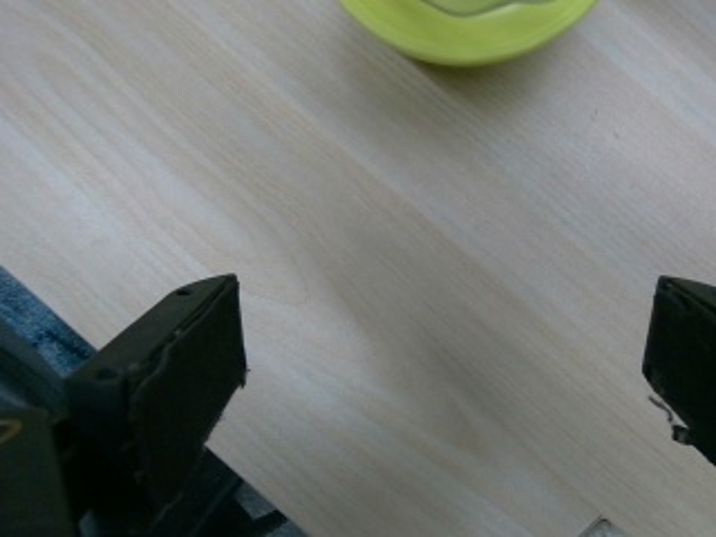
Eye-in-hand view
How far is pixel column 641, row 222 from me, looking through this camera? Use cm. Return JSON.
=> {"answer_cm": 15.3}
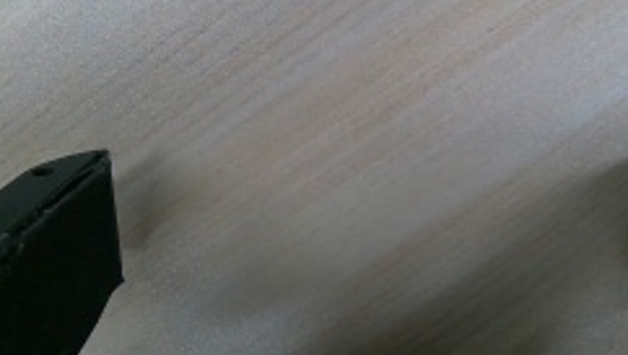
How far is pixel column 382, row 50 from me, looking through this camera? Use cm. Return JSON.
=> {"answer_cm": 9.7}
